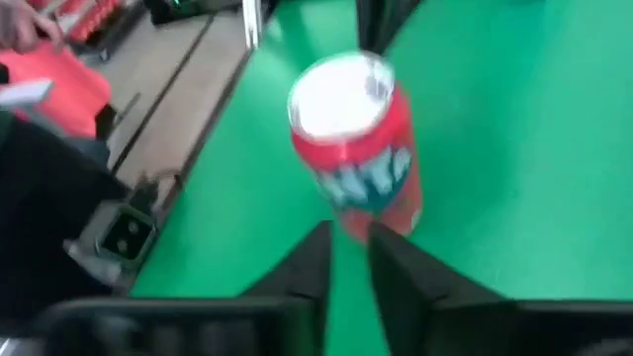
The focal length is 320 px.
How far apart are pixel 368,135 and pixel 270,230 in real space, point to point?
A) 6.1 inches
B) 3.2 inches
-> A) 6.1 inches
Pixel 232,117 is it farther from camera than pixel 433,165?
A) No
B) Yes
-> B) Yes
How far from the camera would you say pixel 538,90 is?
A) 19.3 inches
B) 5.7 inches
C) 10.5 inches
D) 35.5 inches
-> C) 10.5 inches
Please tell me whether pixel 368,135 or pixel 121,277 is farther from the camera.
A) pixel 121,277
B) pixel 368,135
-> A) pixel 121,277
